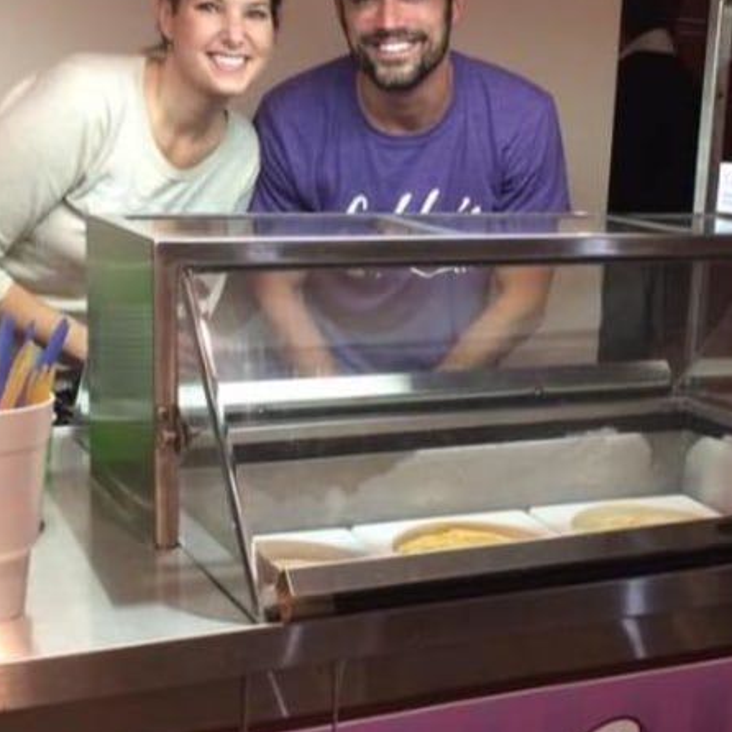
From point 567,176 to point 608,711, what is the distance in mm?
1069

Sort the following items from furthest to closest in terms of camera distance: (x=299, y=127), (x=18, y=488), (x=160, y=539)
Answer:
(x=299, y=127)
(x=160, y=539)
(x=18, y=488)

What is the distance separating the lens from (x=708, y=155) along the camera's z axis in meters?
1.98

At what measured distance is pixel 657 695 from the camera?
138 cm

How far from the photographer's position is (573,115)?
2200 millimetres

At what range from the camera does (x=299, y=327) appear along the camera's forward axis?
1502 mm

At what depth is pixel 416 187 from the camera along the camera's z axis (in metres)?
2.06

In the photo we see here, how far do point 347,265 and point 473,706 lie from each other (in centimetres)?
44

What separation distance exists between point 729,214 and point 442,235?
1.96 ft

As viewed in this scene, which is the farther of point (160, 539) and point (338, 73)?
point (338, 73)

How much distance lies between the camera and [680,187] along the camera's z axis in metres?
2.44

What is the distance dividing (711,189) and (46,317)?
930mm

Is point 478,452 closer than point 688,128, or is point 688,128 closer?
point 478,452

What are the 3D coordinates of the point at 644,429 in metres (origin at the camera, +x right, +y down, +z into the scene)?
(0.35, 0.08, 1.75)

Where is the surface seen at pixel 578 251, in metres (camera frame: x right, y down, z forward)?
(0.22, -0.12, 1.43)

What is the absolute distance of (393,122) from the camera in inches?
80.5

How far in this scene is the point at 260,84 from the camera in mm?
1977

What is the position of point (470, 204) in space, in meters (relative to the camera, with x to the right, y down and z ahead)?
(0.16, -0.24, 2.09)

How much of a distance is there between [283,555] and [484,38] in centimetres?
101

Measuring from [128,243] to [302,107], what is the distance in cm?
70

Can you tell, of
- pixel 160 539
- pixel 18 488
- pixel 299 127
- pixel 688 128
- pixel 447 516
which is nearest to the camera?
pixel 18 488

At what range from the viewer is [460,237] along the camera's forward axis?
1389mm
